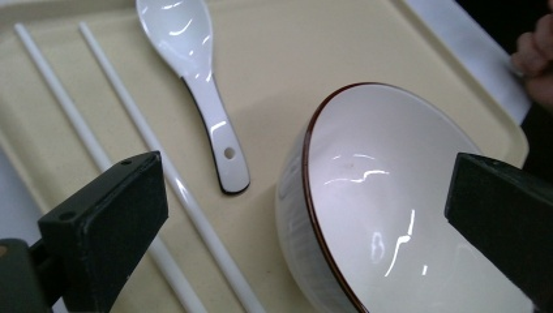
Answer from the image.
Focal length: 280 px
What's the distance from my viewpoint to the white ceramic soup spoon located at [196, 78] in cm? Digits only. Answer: 15.9
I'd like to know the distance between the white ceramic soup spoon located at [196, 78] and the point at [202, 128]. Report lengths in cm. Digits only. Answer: 2.8
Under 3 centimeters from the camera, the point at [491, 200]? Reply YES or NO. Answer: NO
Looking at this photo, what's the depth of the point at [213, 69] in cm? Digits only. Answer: 16.8
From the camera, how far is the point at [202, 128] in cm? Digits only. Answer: 16.0
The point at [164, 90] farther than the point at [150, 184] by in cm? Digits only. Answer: 8.1
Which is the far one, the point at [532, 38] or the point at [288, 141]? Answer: point at [532, 38]
